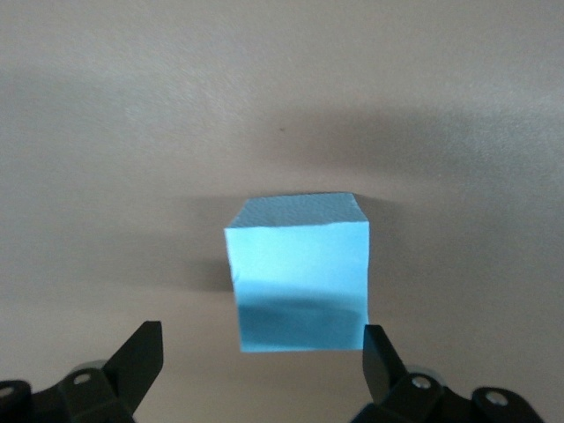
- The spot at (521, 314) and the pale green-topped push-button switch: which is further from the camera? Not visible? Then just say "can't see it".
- can't see it
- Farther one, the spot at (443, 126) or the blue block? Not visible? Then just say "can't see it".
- The spot at (443, 126)
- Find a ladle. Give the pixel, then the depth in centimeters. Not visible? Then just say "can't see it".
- can't see it
